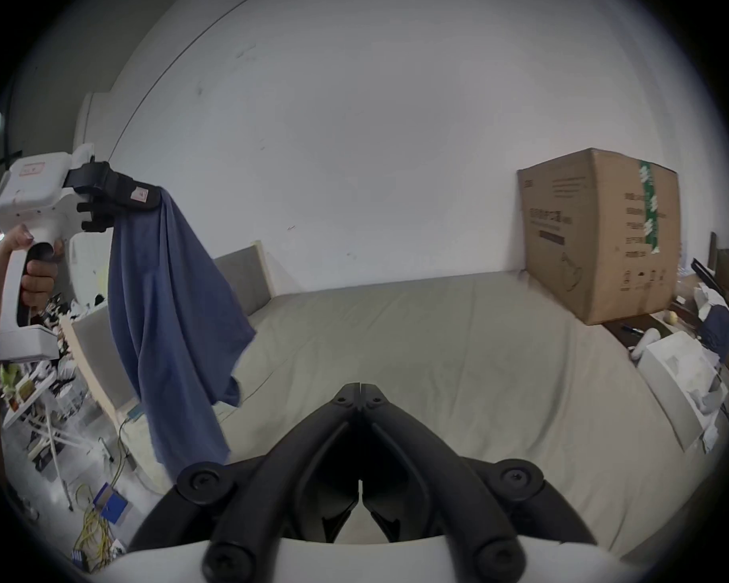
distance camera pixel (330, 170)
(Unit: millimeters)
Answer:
Roughly 1086 millimeters.
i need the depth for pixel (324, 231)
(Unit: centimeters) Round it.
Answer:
Roughly 122 centimeters.
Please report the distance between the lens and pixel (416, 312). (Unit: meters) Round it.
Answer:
Roughly 0.79 meters.
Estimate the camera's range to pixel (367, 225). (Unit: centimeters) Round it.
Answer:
Roughly 115 centimeters.
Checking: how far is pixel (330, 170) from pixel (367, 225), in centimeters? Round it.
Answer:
Roughly 36 centimeters.
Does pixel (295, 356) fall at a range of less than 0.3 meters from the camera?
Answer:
No.
